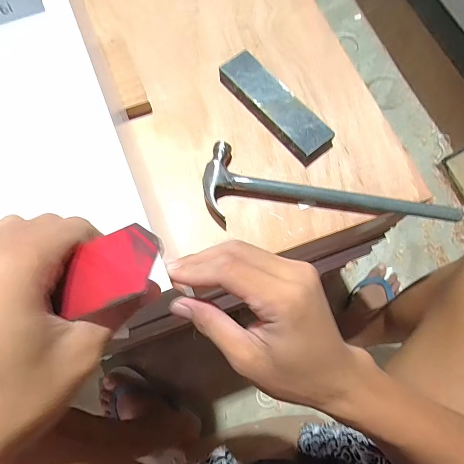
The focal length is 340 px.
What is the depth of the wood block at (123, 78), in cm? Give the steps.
Edges: (111, 38), (140, 116)
Real size ≈ 12.2 cm
Size in the image = √((140 − 111)² + (116 − 38)²) = 83 px
Distance = focal length × real size / size in the image = 340 × 12.2 / 83 = 50.0 cm
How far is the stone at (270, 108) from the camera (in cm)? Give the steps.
Edges: (230, 59), (323, 153)
Real size ≈ 18.4 cm
Size in the image = √((323 − 230)² + (153 − 59)²) = 132 px
Distance = focal length × real size / size in the image = 340 × 18.4 / 132 = 47.4 cm
